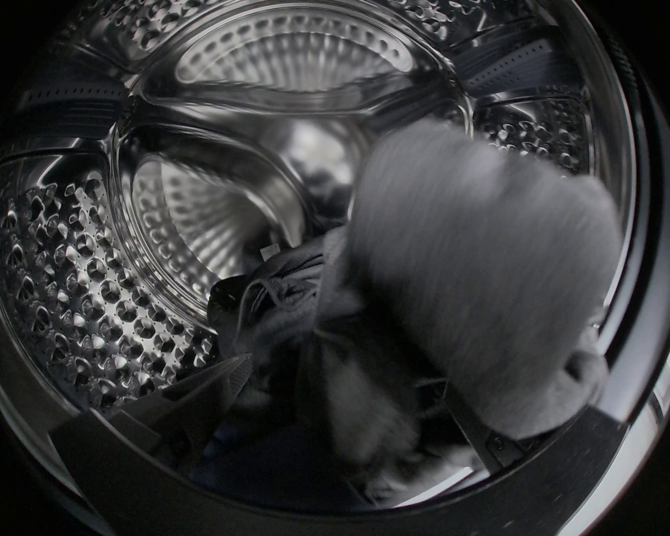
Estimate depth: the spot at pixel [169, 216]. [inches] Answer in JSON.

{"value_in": 6.0}

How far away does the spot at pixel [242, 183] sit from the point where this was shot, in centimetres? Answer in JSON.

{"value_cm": 15.1}

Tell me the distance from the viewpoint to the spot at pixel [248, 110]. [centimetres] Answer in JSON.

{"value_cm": 12.5}

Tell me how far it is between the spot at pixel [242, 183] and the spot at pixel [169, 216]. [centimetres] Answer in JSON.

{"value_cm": 9.7}

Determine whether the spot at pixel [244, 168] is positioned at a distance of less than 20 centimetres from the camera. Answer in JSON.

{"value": true}

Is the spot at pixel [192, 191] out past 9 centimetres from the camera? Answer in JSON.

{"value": true}

